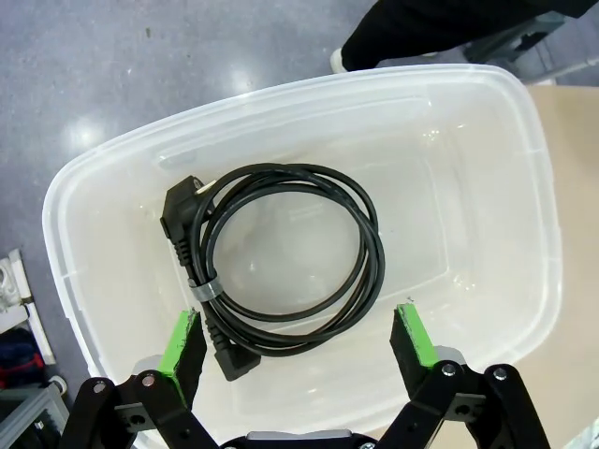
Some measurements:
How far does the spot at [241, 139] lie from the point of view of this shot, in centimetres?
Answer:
Somewhere near 22.1 centimetres.
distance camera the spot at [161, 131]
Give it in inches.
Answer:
I'd say 6.5 inches.
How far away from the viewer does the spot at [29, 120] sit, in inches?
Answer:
42.0 inches.
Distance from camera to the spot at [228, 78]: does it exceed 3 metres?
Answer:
No
